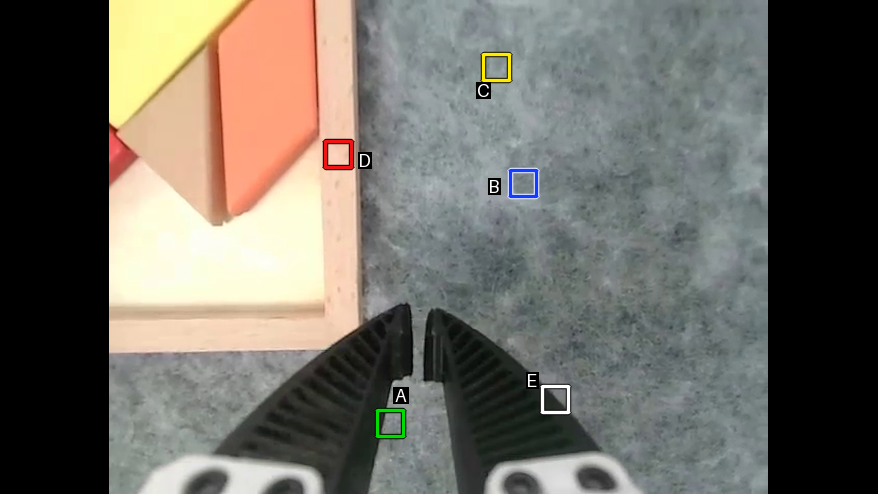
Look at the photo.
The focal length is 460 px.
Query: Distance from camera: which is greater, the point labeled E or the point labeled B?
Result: The point labeled B
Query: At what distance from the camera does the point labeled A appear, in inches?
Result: About 5.8 inches
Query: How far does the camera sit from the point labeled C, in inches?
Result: About 5.4 inches
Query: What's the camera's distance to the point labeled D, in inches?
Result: About 5.1 inches
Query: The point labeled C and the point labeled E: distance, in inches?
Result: About 3.8 inches
